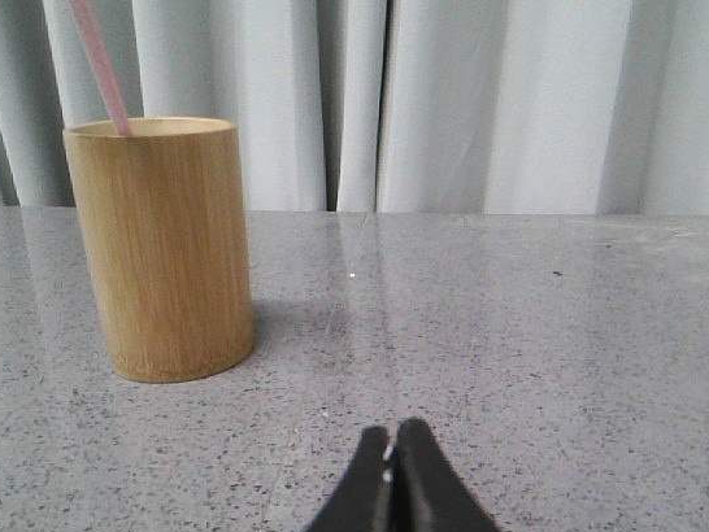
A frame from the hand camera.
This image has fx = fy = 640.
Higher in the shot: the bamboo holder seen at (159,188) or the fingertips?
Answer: In the shot, the bamboo holder seen at (159,188) appears higher than the fingertips.
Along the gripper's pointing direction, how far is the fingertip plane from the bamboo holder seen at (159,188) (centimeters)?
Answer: It's 20.1 centimeters.
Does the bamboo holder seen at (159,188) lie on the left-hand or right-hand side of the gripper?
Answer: Left!
